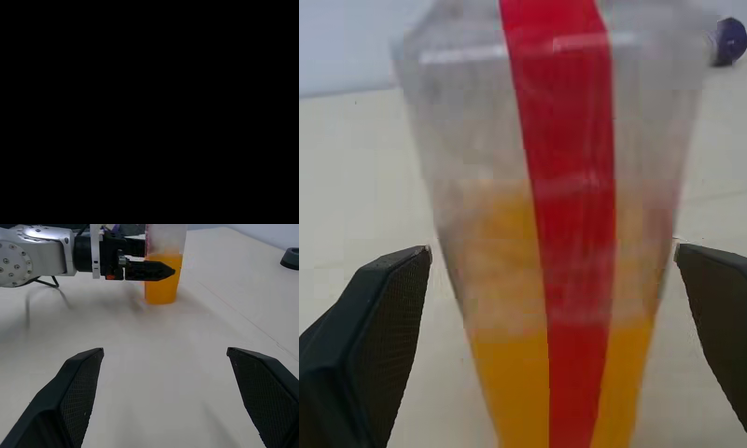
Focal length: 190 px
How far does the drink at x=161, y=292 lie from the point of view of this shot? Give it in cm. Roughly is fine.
31
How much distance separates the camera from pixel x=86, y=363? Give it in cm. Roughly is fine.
8
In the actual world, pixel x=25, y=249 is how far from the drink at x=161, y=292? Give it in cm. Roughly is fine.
20
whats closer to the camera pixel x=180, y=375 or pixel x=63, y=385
pixel x=63, y=385
